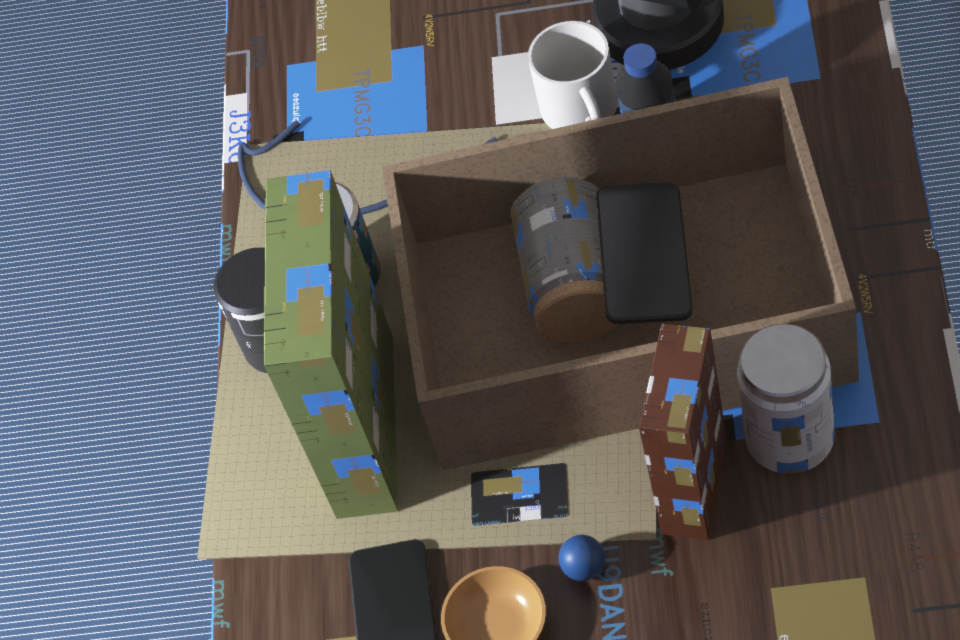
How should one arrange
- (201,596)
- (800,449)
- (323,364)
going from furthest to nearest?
(201,596) → (800,449) → (323,364)

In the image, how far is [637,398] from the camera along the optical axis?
6.279 feet

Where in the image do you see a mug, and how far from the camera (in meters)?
(572, 74), 2.185 meters

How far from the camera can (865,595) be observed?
1.835 metres

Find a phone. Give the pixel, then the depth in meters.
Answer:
(643, 253), 1.961 meters

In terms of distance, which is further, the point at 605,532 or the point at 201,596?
the point at 201,596

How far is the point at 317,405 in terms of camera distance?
5.884 feet

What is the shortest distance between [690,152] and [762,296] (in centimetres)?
15.5

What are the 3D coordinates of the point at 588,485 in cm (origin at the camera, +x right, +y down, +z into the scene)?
(9.6, 14.7, 193.4)

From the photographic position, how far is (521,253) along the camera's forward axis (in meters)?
2.002

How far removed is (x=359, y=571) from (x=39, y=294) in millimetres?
1259

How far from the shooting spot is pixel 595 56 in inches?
84.72

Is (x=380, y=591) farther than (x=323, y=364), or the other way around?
(x=380, y=591)

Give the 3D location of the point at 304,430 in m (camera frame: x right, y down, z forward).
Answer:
(-0.147, 0.092, 1.826)

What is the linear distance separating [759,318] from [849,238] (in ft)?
0.398

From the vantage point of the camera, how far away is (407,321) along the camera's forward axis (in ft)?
6.283

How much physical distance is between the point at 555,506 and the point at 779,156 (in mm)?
413

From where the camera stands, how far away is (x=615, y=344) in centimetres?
200.5

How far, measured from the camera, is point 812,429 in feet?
6.066
